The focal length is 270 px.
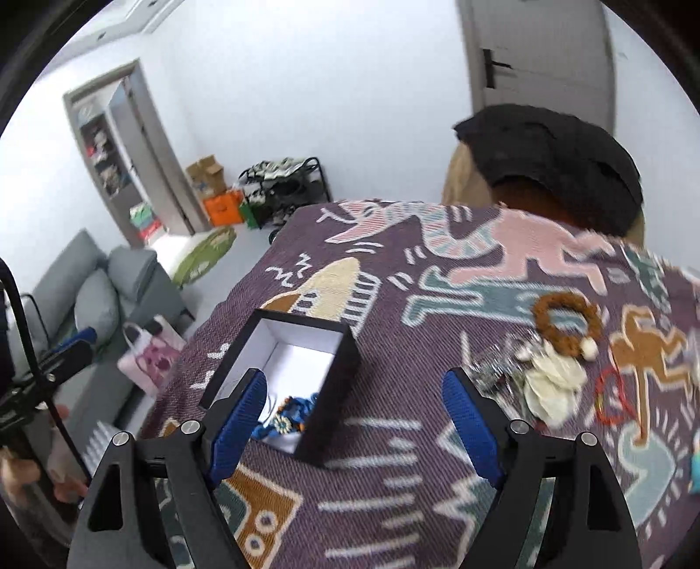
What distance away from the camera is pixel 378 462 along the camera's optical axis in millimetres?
191

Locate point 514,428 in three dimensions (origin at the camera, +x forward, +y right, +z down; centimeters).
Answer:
(6.6, 5.0, 3.9)

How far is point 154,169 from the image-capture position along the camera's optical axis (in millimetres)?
1899

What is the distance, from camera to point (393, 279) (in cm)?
33.2

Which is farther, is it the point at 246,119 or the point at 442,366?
the point at 246,119

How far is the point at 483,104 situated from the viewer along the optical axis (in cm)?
103.8

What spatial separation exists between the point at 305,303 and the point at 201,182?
242.4cm

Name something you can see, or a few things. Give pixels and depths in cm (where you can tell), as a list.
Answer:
- grey sofa [88,301]
- silver chain [494,372]
- pink bag [153,355]: 109.9 cm
- brown bead bracelet [564,321]
- dark jacket [556,161]: 39.5 cm
- patterned purple cloth [393,459]: 19.1 cm

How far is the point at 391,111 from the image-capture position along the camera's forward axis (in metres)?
1.282

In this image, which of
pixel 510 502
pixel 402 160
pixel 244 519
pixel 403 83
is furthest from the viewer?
pixel 402 160

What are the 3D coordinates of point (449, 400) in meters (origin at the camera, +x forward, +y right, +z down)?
(0.104, 0.040, 0.042)

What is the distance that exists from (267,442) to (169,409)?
0.149 m

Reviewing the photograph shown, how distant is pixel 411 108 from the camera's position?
4.020ft

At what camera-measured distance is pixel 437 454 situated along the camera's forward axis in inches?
7.30

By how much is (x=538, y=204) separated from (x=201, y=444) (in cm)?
69.0

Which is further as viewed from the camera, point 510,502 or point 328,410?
point 328,410

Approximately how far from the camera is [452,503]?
15.4 centimetres

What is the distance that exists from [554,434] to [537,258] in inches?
9.36
